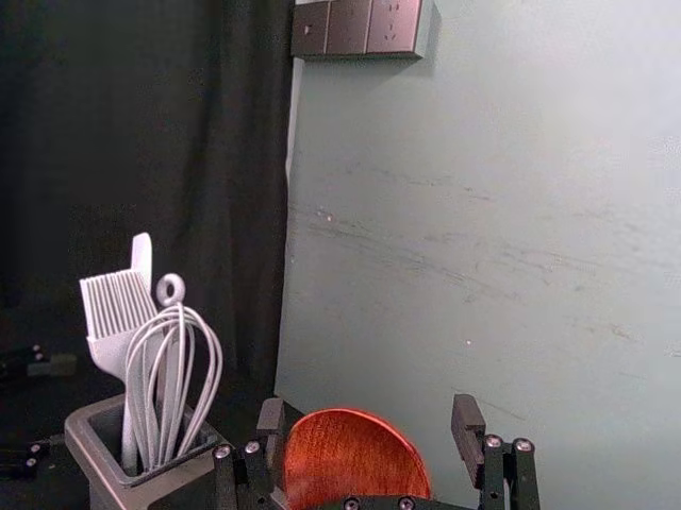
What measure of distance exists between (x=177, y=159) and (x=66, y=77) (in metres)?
0.207

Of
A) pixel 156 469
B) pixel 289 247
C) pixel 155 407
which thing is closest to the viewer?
pixel 156 469

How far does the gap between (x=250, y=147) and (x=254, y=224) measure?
0.158 metres

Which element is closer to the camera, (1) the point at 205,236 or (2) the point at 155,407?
(2) the point at 155,407

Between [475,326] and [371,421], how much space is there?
1.870 feet

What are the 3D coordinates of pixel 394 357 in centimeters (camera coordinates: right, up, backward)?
(10.3, -19.2, -78.9)

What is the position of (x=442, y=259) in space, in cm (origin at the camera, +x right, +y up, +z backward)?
(17.2, -0.6, -70.3)

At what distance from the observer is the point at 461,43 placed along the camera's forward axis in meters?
0.632

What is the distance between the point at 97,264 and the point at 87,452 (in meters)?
0.629

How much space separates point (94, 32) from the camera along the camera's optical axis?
0.642 meters

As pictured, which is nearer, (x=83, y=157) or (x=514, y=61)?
(x=514, y=61)

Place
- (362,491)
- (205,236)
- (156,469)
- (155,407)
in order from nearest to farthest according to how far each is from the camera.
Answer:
1. (362,491)
2. (156,469)
3. (155,407)
4. (205,236)

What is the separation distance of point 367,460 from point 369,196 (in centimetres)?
63.8

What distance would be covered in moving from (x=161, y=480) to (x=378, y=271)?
610 millimetres

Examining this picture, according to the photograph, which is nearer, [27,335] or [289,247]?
[27,335]

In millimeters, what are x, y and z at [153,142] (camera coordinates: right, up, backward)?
(-332, 202, -744)

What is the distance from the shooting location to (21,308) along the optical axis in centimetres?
68.5

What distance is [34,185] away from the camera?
2.144ft

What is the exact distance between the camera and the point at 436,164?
2.247ft

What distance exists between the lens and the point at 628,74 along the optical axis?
51.4cm

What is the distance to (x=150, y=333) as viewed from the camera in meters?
0.198

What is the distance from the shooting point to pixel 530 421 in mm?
648

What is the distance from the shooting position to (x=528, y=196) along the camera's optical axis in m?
0.606
